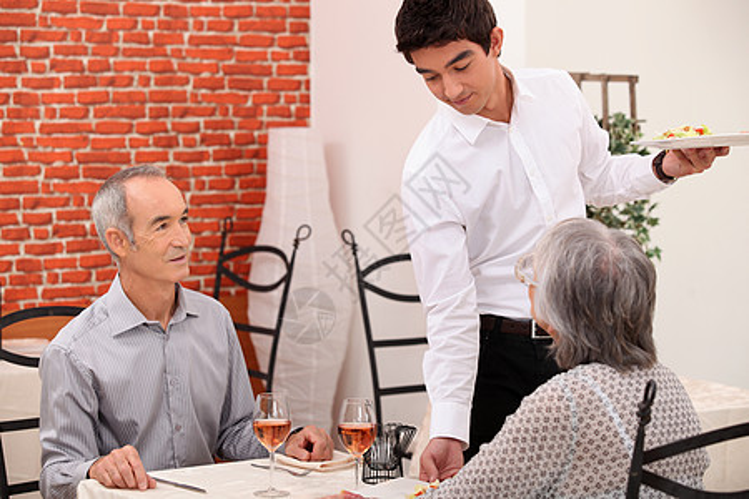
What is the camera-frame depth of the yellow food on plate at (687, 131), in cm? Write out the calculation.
Edges: (656, 137), (711, 132)
Actual span parallel to the image plane ≈ 12.2 cm
Span in pixels = √((711 - 656)² + (137 - 132)²) = 55 px
Focal length ≈ 1100 px
Depth = focal length · actual span / span in pixels = 1100 · 12.2 / 55 = 244.0 cm
